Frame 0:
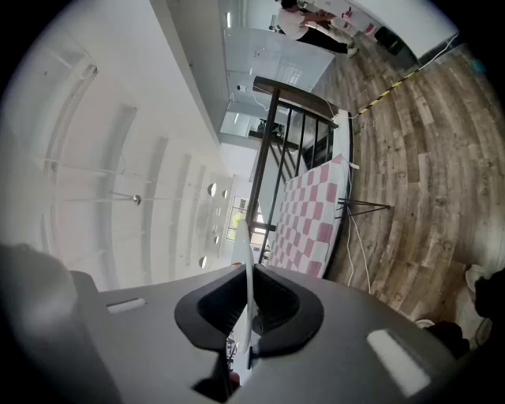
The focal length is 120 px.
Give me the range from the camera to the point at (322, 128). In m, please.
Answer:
1.59 metres
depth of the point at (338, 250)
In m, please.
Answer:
1.06 metres
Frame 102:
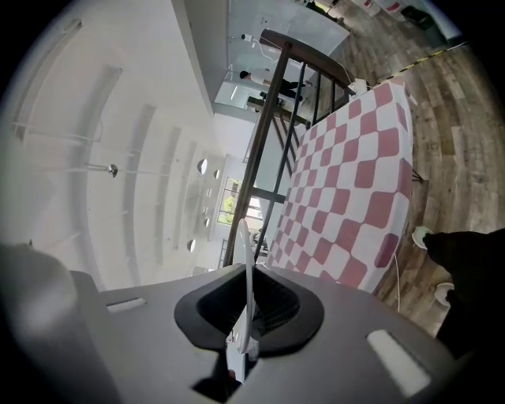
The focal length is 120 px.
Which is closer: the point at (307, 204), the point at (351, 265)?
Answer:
the point at (351, 265)
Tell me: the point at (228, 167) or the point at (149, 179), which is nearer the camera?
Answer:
the point at (149, 179)
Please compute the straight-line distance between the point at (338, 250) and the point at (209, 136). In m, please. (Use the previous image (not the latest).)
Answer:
3.34 metres
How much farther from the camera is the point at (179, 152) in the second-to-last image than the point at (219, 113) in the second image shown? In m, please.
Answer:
0.74 metres
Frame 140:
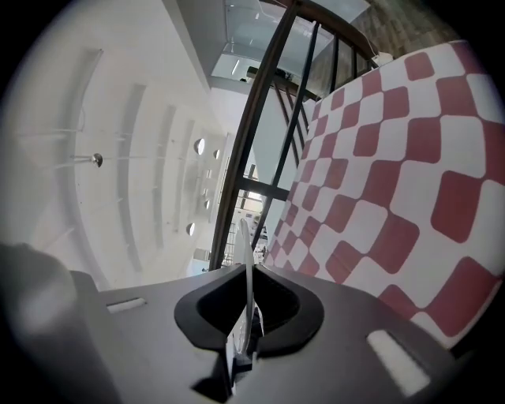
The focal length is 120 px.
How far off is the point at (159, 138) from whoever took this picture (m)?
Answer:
2.75 metres
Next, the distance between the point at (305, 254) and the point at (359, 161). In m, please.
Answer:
0.28 metres
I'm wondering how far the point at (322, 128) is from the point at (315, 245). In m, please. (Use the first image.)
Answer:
2.00 metres
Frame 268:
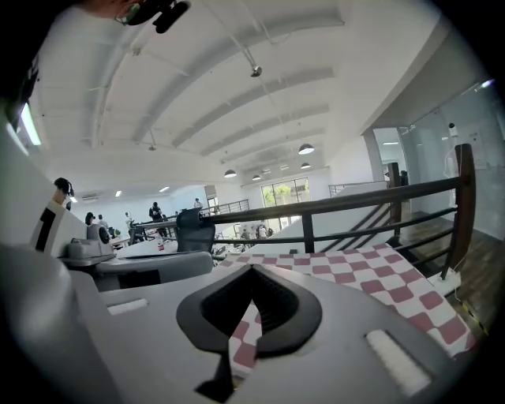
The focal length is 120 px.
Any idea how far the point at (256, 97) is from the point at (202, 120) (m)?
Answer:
1.71 metres
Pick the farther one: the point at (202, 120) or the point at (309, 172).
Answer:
the point at (309, 172)
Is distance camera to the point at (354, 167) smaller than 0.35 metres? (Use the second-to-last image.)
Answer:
yes
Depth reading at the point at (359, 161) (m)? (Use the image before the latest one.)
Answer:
0.20 metres
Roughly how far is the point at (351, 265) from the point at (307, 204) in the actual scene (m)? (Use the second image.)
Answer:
0.31 metres
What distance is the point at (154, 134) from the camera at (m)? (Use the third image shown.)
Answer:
2.50 metres
